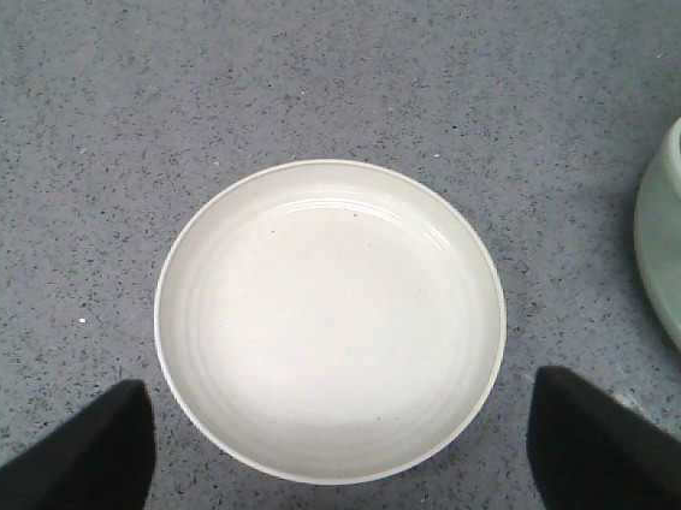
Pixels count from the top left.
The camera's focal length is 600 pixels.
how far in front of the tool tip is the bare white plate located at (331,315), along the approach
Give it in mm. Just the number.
211
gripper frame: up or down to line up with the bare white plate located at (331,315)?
down
